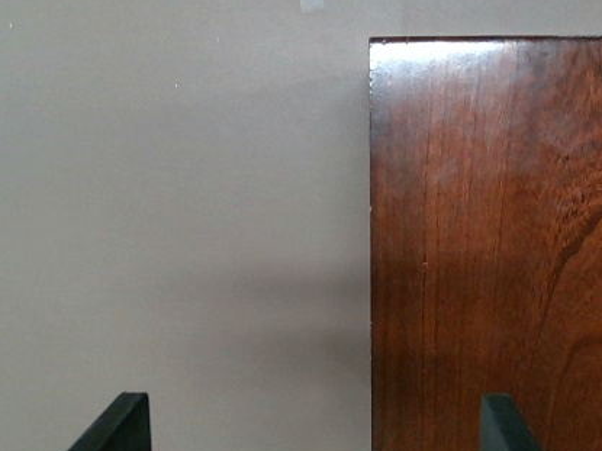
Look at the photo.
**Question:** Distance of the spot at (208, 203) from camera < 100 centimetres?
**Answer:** Yes.

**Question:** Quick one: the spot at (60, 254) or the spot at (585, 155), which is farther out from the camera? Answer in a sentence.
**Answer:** Of the spot at (585, 155) and the spot at (60, 254), the one farther from the camera is the spot at (60, 254).

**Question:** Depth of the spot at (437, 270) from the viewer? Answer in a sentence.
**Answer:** The z-distance from the camera to the spot at (437, 270) is 37.5 centimetres.

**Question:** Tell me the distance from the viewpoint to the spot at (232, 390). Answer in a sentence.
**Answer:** Looking through the camera, the spot at (232, 390) is about 63.0 centimetres away.

